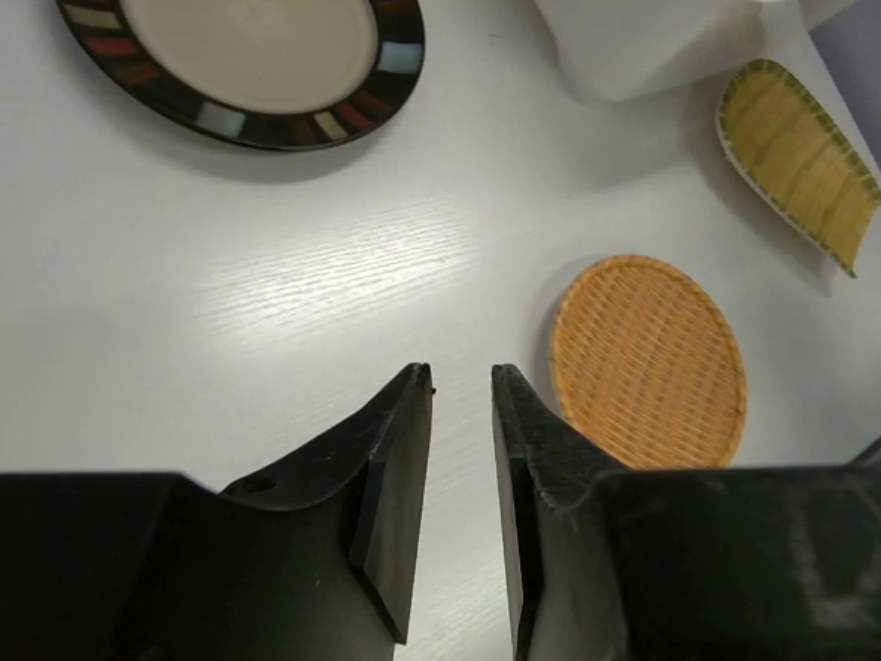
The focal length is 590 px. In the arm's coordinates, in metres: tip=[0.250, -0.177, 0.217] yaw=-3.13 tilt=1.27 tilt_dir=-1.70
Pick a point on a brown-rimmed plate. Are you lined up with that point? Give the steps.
Brown-rimmed plate: at (286, 48)
Where the gripper would land, going straight down: (320, 458)
Offset right in the image ≈ -0.048 m
Offset up in the image ≈ 0.259 m
Image right, in the arm's axes = (cos(yaw), sin(yaw)) = (cos(-3.13), sin(-3.13)) = (-1.000, -0.012)
Image up, in the arm's axes = (-sin(yaw), cos(yaw)) = (0.012, -1.000)
Move = offset right · image right + offset up · image up = -0.048 · (-1.000, -0.012) + 0.259 · (0.012, -1.000) = (0.051, -0.258) m
New position = tip + move = (0.250, -0.177) + (0.051, -0.258) = (0.301, -0.435) m
Length of the move = √(0.051² + (-0.258)²) = 0.263 m
Lined up (within 0.02 m)? 0.263 ≥ 0.02, so no
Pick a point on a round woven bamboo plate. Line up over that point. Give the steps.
Round woven bamboo plate: at (647, 370)
Where the gripper would land, going straight down: (320, 458)
Offset right in the image ≈ 0.232 m
Offset up in the image ≈ 0.071 m
Image right, in the arm's axes = (cos(yaw), sin(yaw)) = (cos(-3.13), sin(-3.13)) = (-1.000, -0.012)
Image up, in the arm's axes = (-sin(yaw), cos(yaw)) = (0.012, -1.000)
Move = offset right · image right + offset up · image up = 0.232 · (-1.000, -0.012) + 0.071 · (0.012, -1.000) = (-0.231, -0.074) m
New position = tip + move = (0.250, -0.177) + (-0.231, -0.074) = (0.019, -0.251) m
Length of the move = √((-0.231)² + (-0.074)²) = 0.243 m
Lined up already (within 0.02 m)? 0.243 ≥ 0.02, so no
